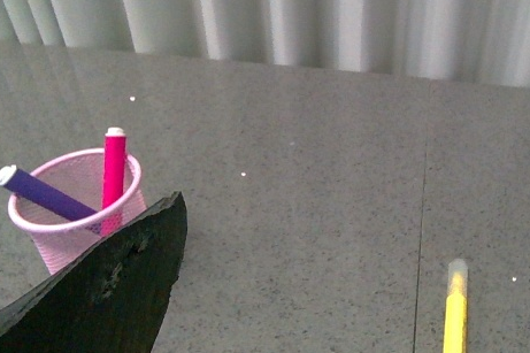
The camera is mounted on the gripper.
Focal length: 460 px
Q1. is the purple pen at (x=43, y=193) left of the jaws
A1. yes

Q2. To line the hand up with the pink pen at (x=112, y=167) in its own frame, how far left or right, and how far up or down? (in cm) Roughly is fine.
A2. left 17 centimeters and down 13 centimeters

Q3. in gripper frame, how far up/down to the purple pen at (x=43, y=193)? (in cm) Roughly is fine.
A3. down 13 centimeters

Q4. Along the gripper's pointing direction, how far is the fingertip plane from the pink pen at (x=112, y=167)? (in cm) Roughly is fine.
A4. approx. 19 centimeters

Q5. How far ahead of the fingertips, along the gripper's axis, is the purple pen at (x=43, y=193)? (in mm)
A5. approx. 165 millimeters

